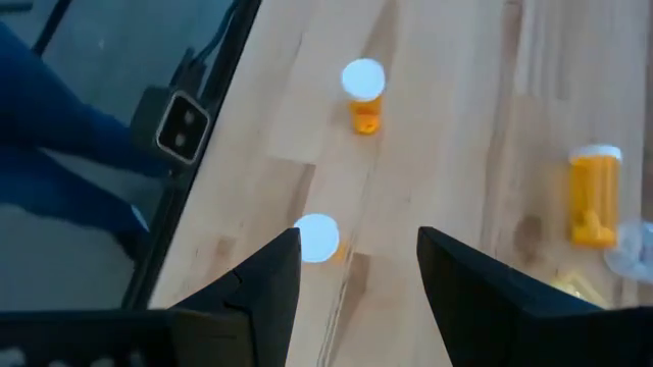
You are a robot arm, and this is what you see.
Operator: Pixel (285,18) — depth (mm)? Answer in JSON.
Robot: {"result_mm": 295}
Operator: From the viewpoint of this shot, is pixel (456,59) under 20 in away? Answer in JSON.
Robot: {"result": true}
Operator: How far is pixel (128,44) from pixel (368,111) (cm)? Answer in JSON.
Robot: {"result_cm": 132.9}
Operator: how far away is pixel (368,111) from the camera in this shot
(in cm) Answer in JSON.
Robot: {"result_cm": 22.1}
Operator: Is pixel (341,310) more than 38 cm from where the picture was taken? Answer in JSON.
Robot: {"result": false}
